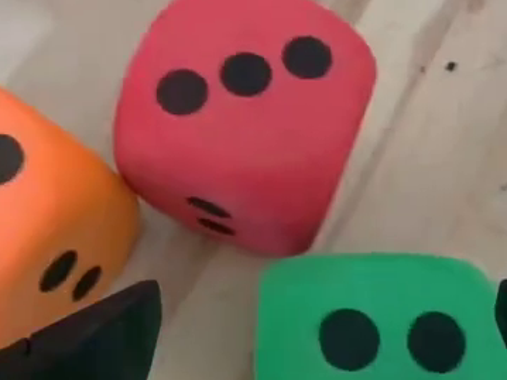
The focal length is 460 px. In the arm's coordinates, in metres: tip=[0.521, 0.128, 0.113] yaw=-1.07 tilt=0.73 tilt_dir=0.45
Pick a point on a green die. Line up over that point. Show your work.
Green die: at (386, 360)
Where the gripper would land: (320, 309)
Error right in the picture ~ 0.017 m
Error up in the picture ~ -0.013 m
Picture right, in the arm's axes = (cos(yaw), sin(yaw)) = (cos(-1.07), sin(-1.07)) = (0.480, -0.877)
Picture up, in the arm's axes = (-sin(yaw), cos(yaw)) = (0.877, 0.480)
Move = error right * picture right + error up * picture up = 0.017 * (0.480, -0.877) + (-0.013) * (0.877, 0.480) = (-0.003, -0.021) m
Target = tip + move = (0.521, 0.128) + (-0.003, -0.021) = (0.518, 0.107) m
Length of the move = sqrt((-0.003)**2 + (-0.021)**2) = 0.021 m
Already lined up (within 0.02 m)? 0.021 >= 0.02, so no
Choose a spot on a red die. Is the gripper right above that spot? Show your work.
Red die: at (239, 113)
Where the gripper would land: (320, 309)
Error right in the picture ~ -0.023 m
Error up in the picture ~ 0.055 m
Picture right, in the arm's axes = (cos(yaw), sin(yaw)) = (cos(-1.07), sin(-1.07)) = (0.480, -0.877)
Picture up, in the arm's axes = (-sin(yaw), cos(yaw)) = (0.877, 0.480)
Move = error right * picture right + error up * picture up = -0.023 * (0.480, -0.877) + 0.055 * (0.877, 0.480) = (0.037, 0.047) m
Target = tip + move = (0.521, 0.128) + (0.037, 0.047) = (0.558, 0.175) m
Length of the move = sqrt(0.037**2 + 0.047**2) = 0.060 m
Lined up (within 0.02 m)? 0.060 >= 0.02, so no
